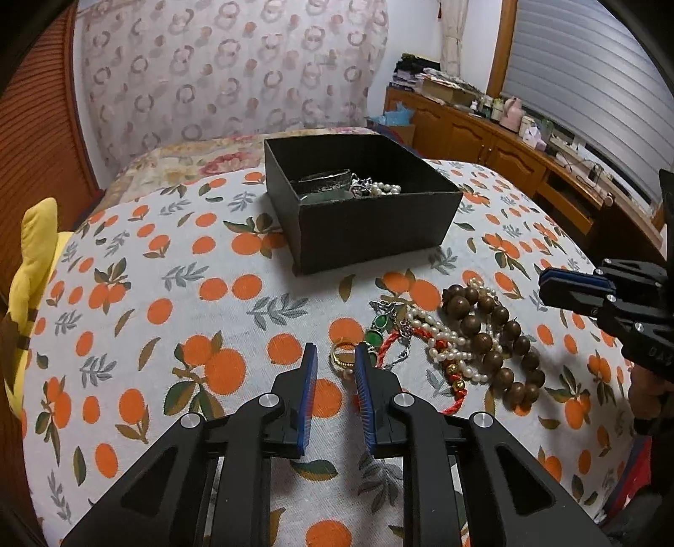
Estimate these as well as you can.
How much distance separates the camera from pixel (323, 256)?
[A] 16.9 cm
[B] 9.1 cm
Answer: A
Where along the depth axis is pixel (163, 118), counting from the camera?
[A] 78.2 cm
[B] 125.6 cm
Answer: B
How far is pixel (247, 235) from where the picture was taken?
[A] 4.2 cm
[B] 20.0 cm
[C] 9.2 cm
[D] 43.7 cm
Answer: B
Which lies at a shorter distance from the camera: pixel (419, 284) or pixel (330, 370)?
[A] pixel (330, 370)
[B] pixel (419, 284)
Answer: A
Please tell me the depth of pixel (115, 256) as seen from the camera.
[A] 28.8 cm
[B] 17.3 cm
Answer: B
